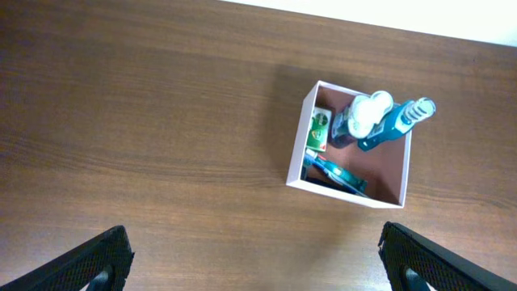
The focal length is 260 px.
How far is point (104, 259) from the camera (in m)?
0.079
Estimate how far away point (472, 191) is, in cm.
57.3
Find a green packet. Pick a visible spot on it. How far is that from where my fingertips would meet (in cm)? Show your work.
Where the fingertips would meet: pixel (257, 239), depth ≈ 9.5 cm
Green packet: pixel (321, 114), depth ≈ 53.8 cm
Forward = object depth - fingertip depth = 53.8 - 9.5 = 44.3 cm
Right of the fingertips ≈ 12.8 cm
Down from the fingertips ≈ -9.9 cm
Distance = sqrt(forward^2 + right^2 + down^2) = sqrt(44.3^2 + 12.8^2 + (-9.9)^2) = 47.2 cm
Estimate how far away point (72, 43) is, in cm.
54.1
